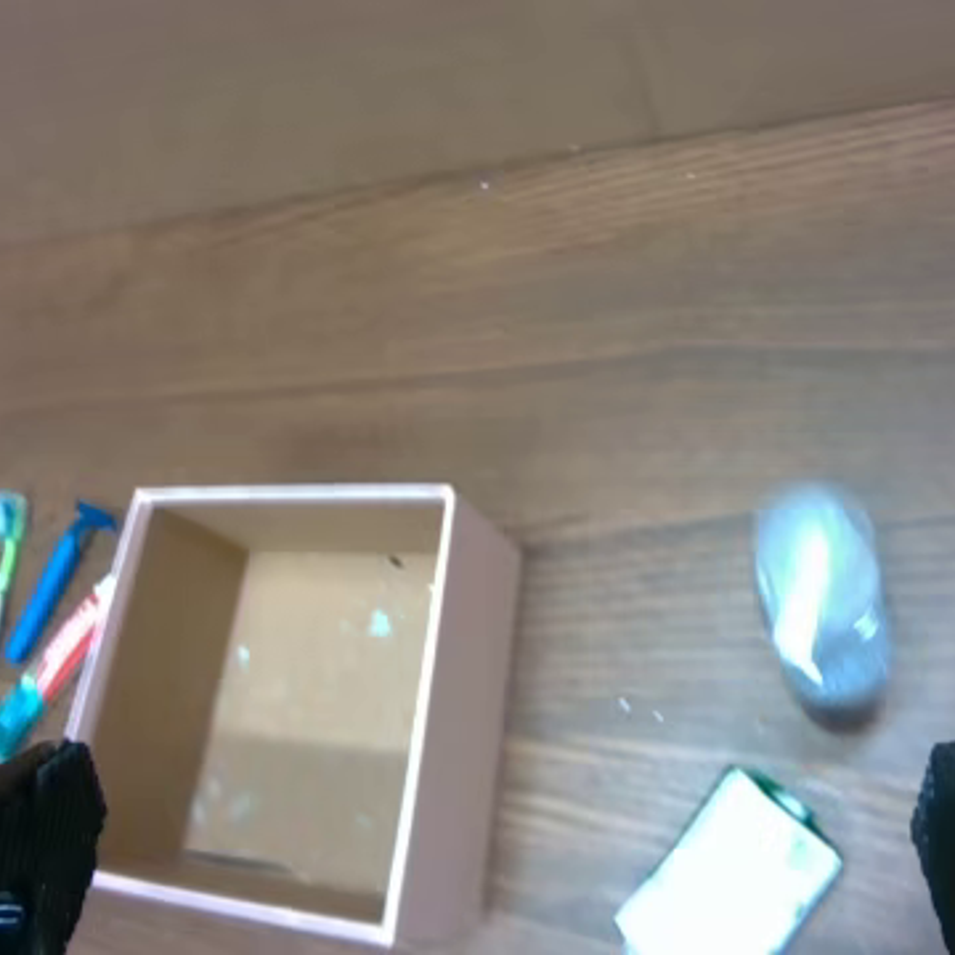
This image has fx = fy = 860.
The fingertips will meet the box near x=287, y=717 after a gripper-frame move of 122 mm left, 260 mm down and 318 mm forward.
